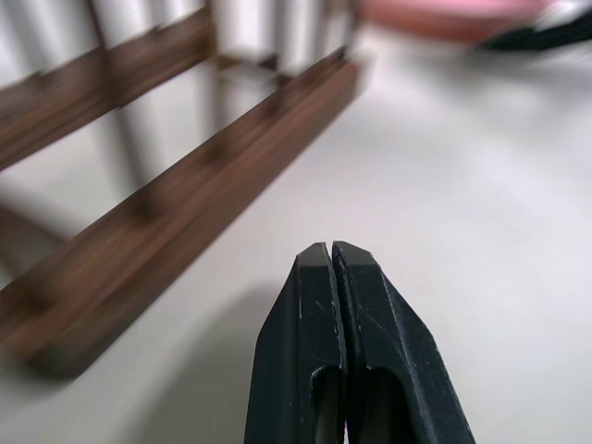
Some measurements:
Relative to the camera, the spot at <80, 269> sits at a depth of 10 centimetres.
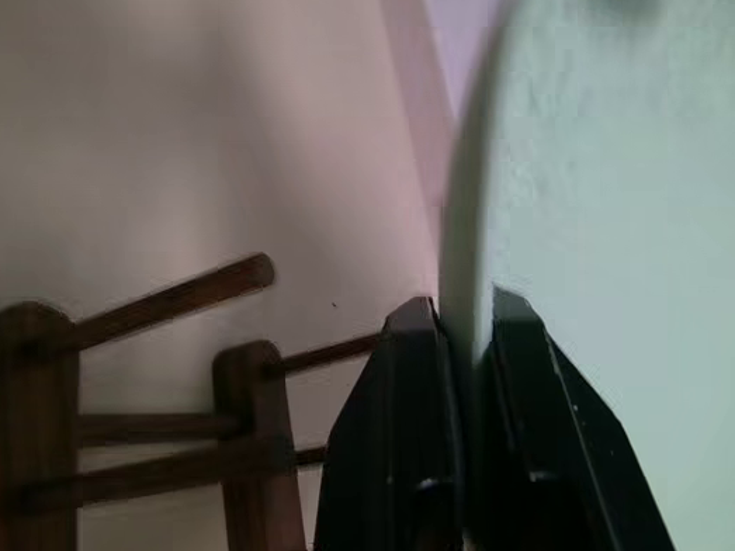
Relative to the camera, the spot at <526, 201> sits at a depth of 11 centimetres.
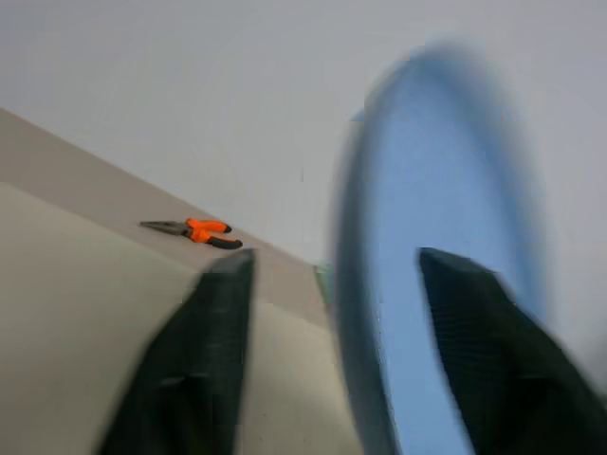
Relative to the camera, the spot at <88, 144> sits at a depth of 56 centimetres.
